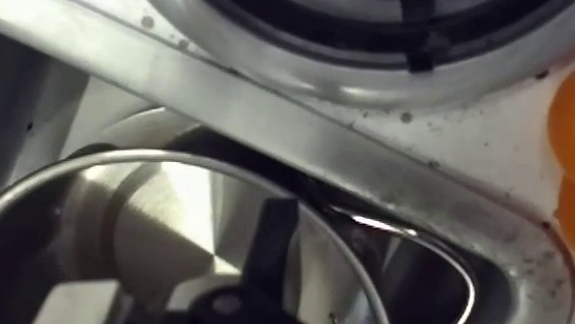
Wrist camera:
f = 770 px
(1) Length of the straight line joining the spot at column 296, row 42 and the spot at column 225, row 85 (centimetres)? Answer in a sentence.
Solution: Going straight from the spot at column 296, row 42 to the spot at column 225, row 85 covers 2cm.
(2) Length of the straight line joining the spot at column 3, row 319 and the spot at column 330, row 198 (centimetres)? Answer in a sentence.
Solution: Going straight from the spot at column 3, row 319 to the spot at column 330, row 198 covers 11cm.
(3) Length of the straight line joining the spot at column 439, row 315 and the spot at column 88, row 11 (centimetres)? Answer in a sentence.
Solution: Going straight from the spot at column 439, row 315 to the spot at column 88, row 11 covers 12cm.
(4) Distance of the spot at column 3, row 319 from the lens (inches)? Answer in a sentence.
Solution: The depth of the spot at column 3, row 319 is 10in.
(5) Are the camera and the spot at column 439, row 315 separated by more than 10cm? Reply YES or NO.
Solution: YES
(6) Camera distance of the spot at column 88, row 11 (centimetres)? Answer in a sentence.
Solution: Along the camera's viewing axis, the spot at column 88, row 11 is 18cm out.
